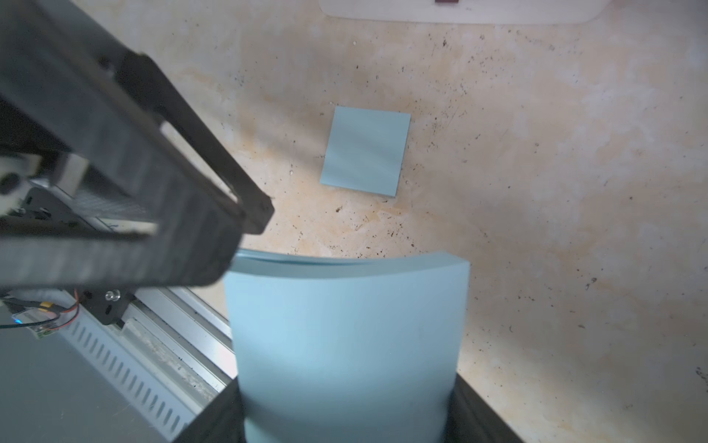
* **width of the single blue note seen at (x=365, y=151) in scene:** 76 millimeters.
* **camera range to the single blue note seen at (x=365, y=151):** 242 millimeters.
